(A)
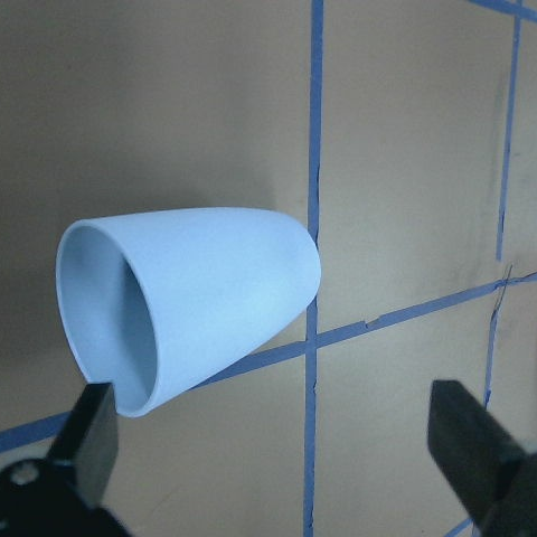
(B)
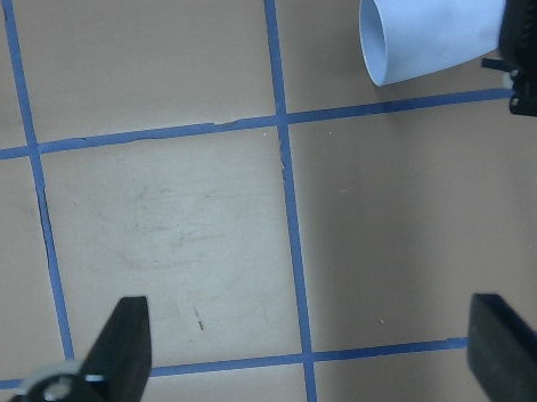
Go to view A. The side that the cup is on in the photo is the left.
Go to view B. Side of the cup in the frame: right.
